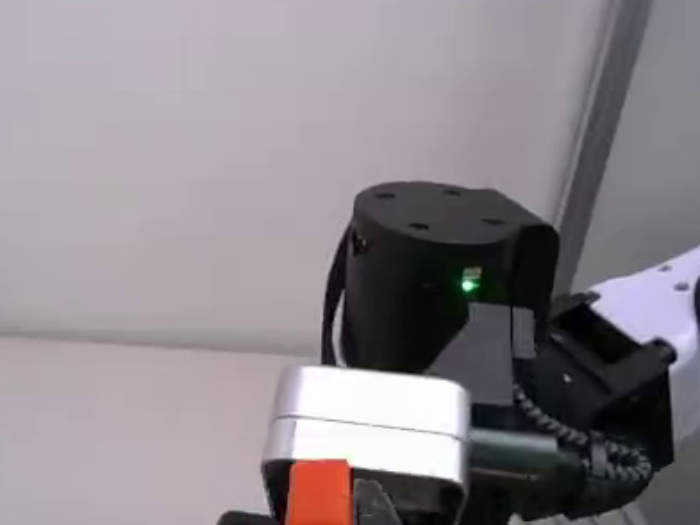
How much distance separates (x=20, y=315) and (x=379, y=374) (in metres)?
0.935

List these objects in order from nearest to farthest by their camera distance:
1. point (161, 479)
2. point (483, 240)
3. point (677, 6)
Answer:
point (483, 240) < point (161, 479) < point (677, 6)

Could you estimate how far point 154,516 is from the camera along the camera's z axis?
694 mm

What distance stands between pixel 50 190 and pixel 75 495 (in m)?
0.395

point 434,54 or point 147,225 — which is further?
point 147,225

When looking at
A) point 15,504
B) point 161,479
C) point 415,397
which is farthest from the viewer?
point 161,479

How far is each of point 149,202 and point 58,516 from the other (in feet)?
1.329

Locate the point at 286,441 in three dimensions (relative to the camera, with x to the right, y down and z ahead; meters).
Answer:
(-0.013, 0.036, 0.140)

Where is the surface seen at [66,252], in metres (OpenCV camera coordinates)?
(-0.380, -0.013, 0.929)

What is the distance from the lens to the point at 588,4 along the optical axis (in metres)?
0.860

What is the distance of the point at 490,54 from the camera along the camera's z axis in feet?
2.868

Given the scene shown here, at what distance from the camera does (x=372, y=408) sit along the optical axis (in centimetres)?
14.4

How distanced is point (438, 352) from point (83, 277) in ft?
2.660

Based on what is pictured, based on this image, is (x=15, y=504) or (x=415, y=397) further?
(x=15, y=504)

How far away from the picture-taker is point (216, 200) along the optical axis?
0.919 meters

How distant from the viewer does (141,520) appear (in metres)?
0.686

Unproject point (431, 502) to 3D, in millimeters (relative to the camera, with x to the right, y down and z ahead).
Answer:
(17, 52, 150)

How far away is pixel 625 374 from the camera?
283 mm

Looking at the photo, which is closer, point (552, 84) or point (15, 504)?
point (15, 504)

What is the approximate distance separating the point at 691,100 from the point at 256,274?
0.619 metres

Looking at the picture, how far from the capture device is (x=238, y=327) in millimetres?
997

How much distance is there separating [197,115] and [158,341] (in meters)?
0.333

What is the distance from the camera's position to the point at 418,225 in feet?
0.764
